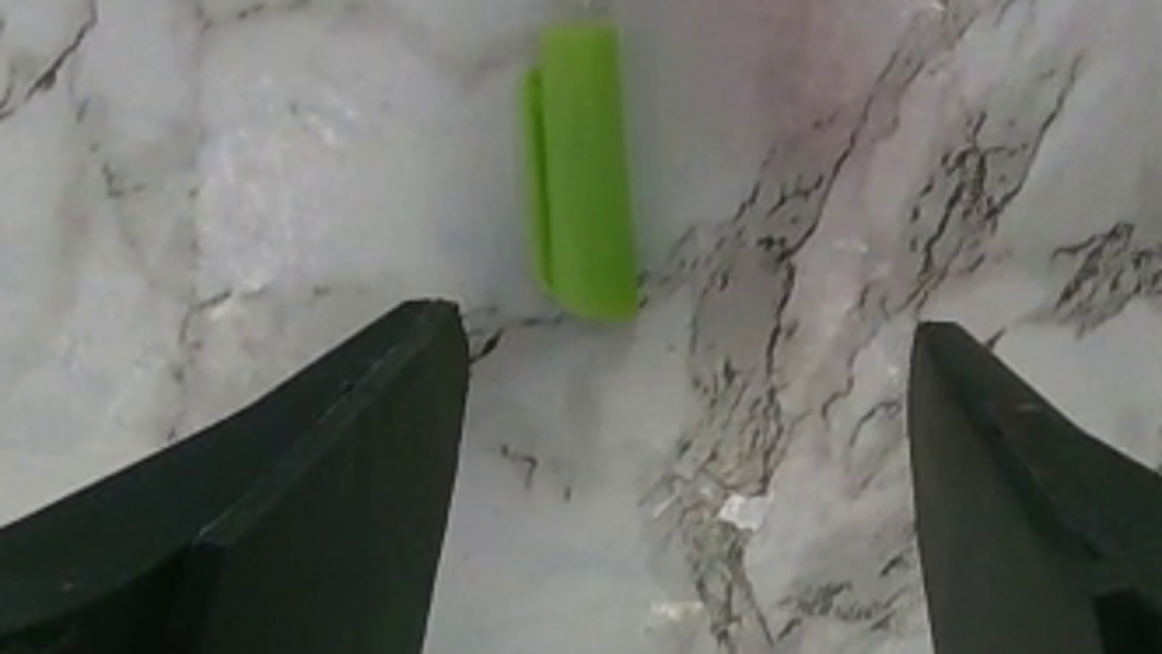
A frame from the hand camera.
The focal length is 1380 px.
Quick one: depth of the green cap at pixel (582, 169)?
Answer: 196 millimeters.
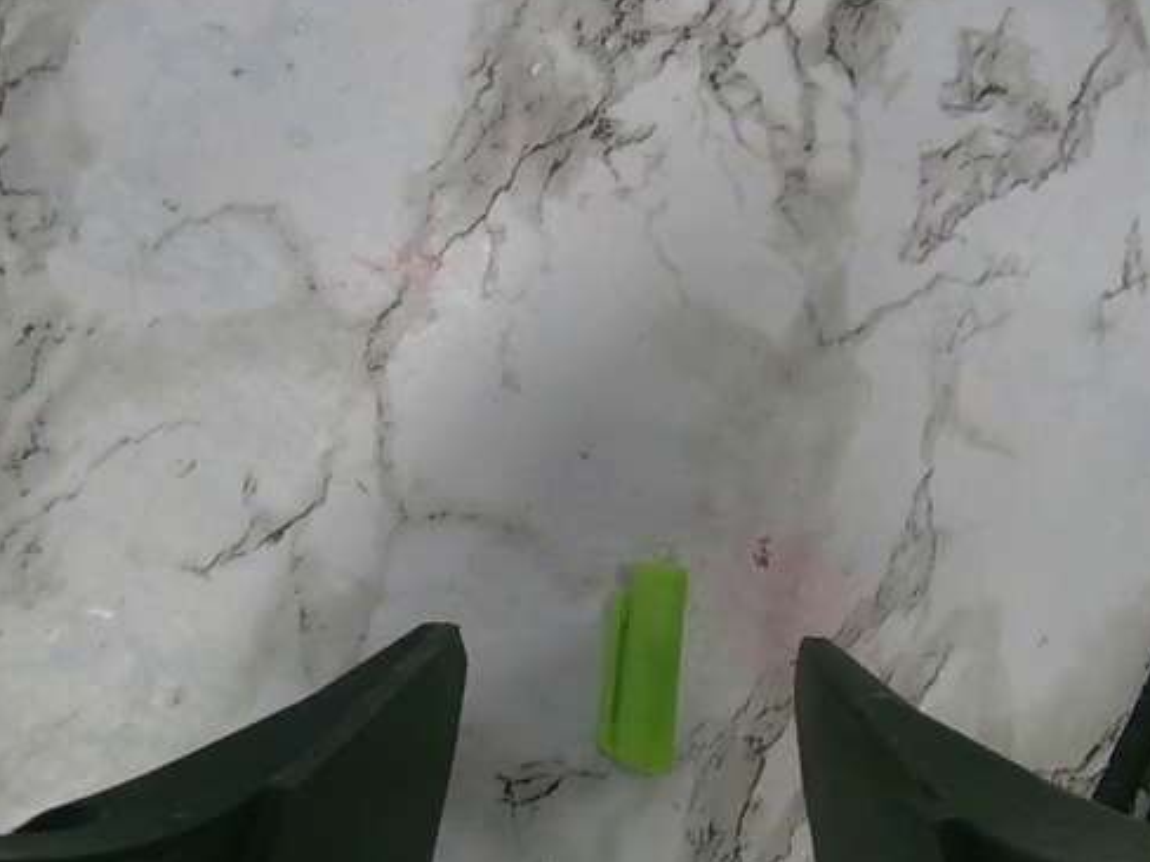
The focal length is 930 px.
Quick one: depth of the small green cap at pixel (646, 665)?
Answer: 185 millimeters.
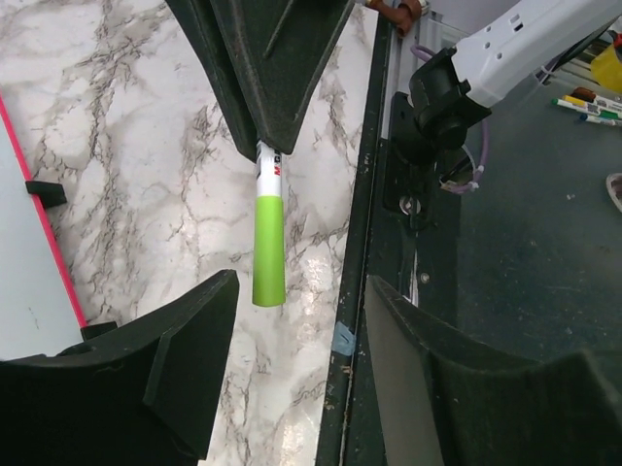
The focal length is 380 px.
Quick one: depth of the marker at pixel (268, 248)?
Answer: 140 millimeters.
